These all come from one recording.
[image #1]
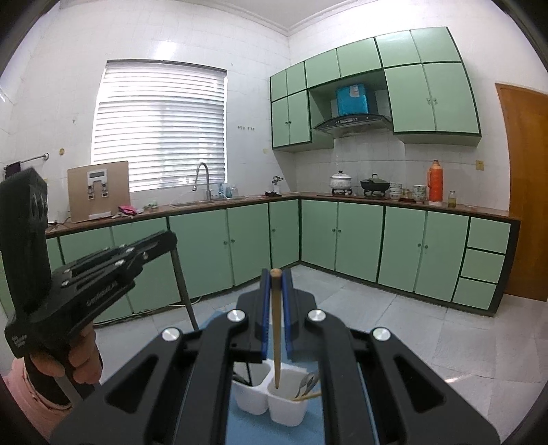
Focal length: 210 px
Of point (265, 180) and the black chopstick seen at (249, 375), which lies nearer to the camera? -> Should be the black chopstick seen at (249, 375).
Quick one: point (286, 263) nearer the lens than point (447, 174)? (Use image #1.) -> No.
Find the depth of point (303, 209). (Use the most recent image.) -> Maybe 7.3 ft.
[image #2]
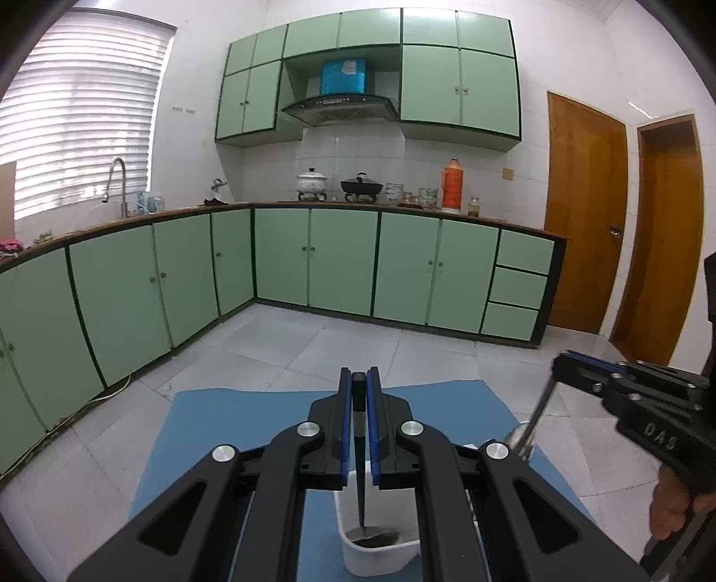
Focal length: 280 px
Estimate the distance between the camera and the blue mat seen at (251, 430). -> Estimated at 1.1 ft.
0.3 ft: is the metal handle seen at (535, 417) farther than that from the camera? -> Yes.
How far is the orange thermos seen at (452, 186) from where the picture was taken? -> 4.8 ft, roughly.
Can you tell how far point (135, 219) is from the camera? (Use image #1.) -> It's about 3.9 ft away.
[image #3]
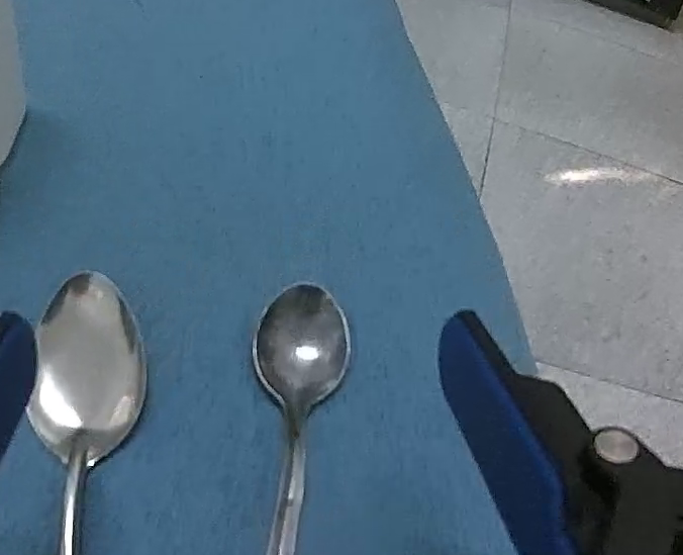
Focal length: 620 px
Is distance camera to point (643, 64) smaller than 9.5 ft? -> Yes.
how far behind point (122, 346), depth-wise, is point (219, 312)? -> Approximately 0.1 ft.
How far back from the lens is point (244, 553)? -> Depth: 0.5 ft.
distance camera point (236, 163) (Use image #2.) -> Roughly 7.1 ft.
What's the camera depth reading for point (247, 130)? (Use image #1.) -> Somewhere near 7.6 ft.
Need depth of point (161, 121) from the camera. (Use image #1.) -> The depth is 5.4 ft.
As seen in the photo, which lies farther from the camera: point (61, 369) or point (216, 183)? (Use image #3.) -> Probably point (216, 183).
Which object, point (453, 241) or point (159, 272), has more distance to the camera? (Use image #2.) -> Probably point (453, 241).
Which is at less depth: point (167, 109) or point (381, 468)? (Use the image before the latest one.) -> Going with point (381, 468).
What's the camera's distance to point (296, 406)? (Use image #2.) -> Roughly 1.3 ft.
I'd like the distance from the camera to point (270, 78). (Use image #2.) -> 4.9 ft from the camera.
